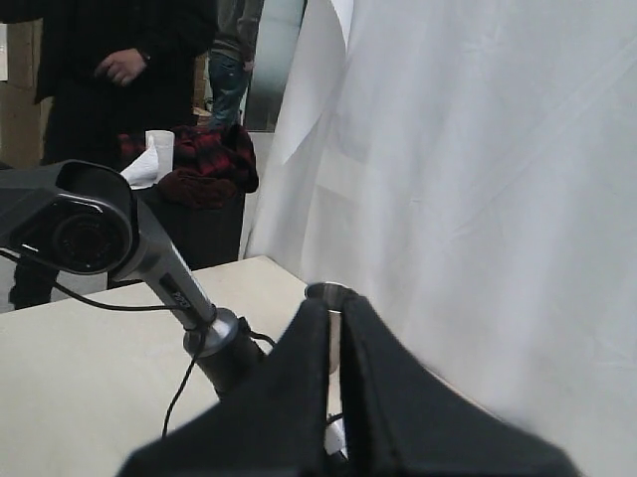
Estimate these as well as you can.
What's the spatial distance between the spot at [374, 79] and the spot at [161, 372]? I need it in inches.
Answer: 22.8 inches
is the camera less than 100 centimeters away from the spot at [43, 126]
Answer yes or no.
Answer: no
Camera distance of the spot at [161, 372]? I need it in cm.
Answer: 71.3 centimeters
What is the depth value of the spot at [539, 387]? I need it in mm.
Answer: 718 millimeters
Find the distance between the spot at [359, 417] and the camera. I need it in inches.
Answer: 3.1 inches
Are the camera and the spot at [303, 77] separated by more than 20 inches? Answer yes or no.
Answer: yes
